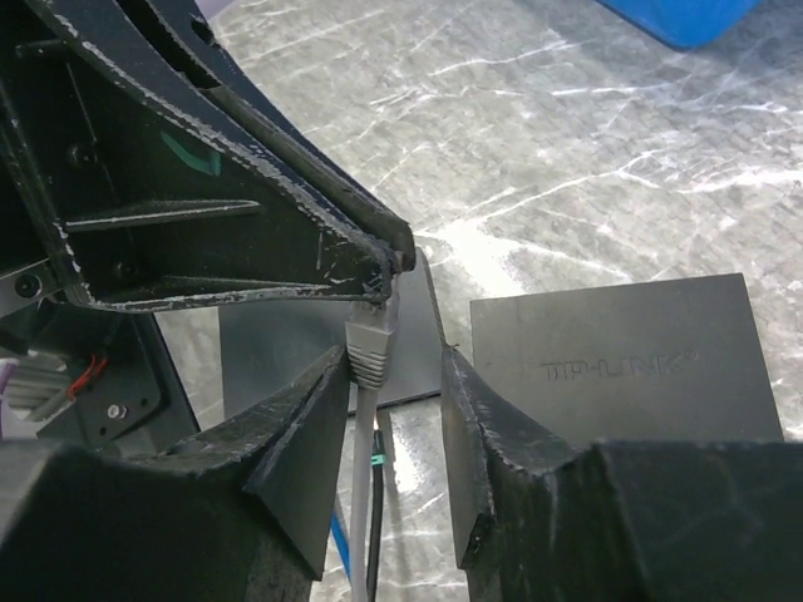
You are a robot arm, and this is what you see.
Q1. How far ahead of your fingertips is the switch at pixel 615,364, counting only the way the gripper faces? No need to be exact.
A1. Around 3 in forward.

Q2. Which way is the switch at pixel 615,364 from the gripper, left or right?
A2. I'm going with right.

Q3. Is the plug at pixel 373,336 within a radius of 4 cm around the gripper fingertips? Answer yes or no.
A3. Yes

